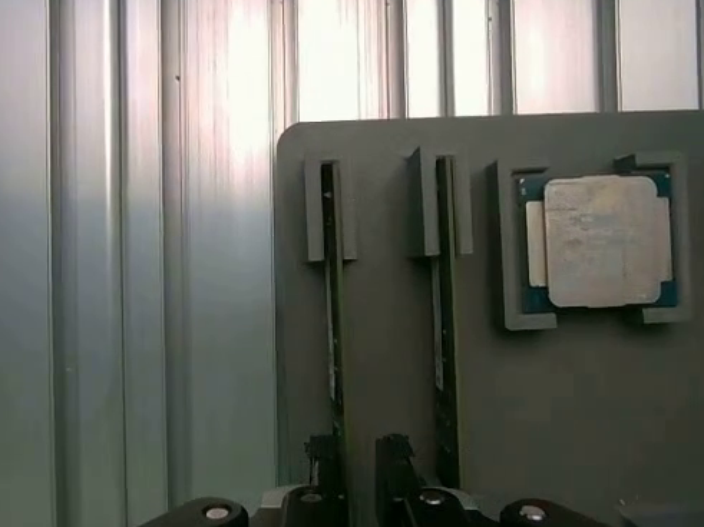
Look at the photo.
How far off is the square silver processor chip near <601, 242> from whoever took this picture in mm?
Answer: Relative to the camera, the square silver processor chip near <601, 242> sits at a depth of 191 millimetres.
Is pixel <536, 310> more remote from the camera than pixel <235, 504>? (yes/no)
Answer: yes
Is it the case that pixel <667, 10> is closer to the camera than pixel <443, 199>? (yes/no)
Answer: no
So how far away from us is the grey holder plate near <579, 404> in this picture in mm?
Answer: The grey holder plate near <579, 404> lies at roughly 202 millimetres from the camera.
